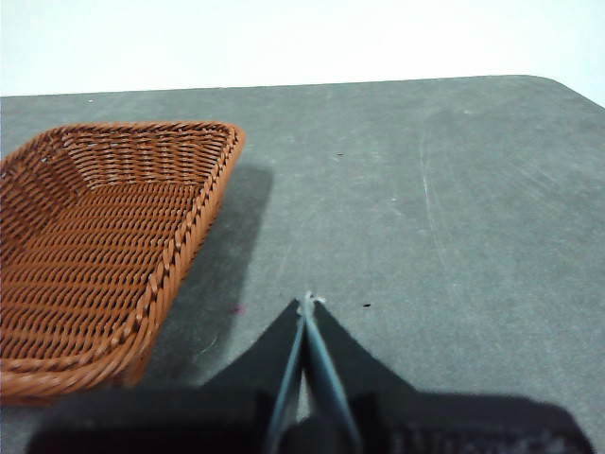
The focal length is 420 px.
left or right to line up w/ the basket at pixel (105, 256)? Tell me briefly.
Confirmed: left.
How far must the end effector move forward until its tips are level with the basket at pixel (105, 256)? Answer in a sentence.
I'd say 176 millimetres.
